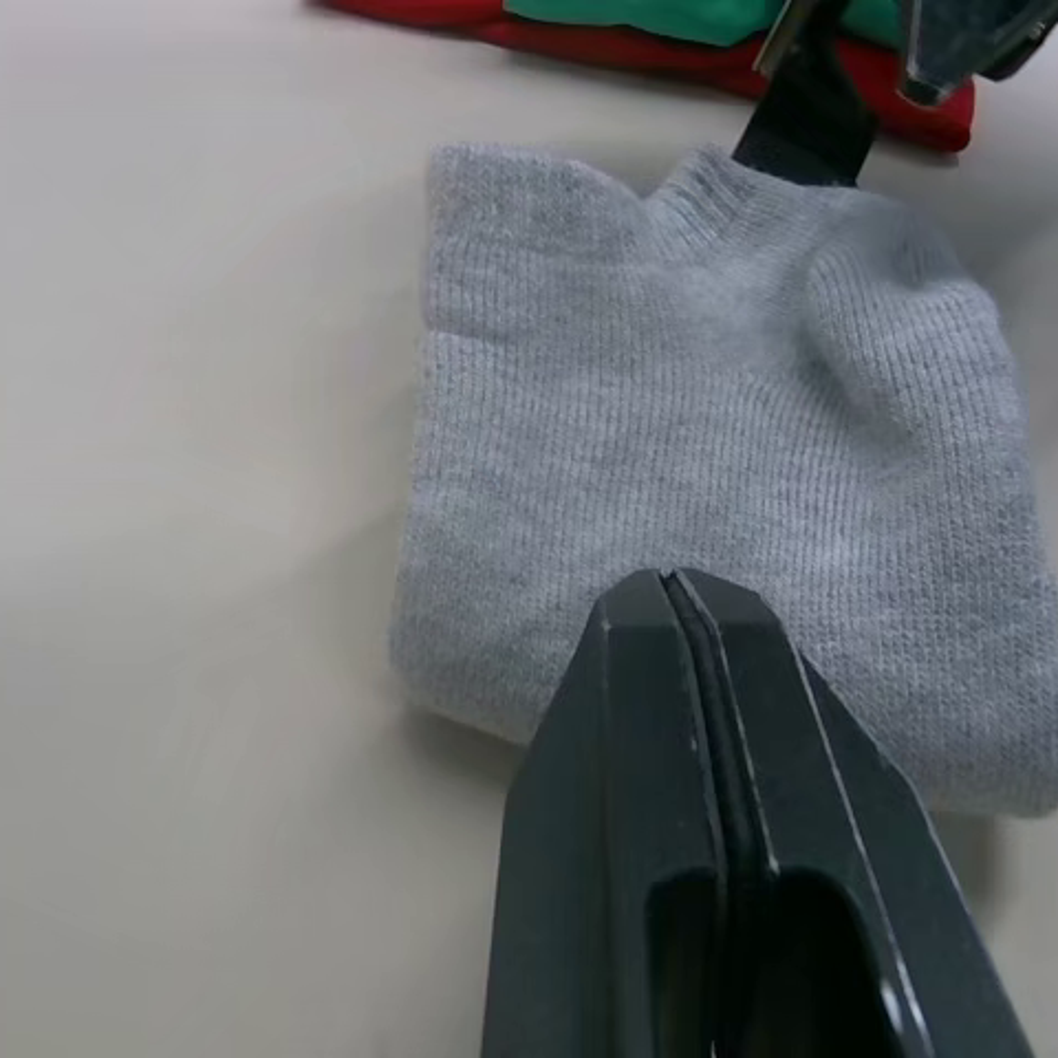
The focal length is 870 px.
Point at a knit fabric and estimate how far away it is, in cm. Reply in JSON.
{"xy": [739, 375], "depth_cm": 12.8}
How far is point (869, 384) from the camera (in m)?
0.118
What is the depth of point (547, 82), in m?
0.246
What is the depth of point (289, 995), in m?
0.087
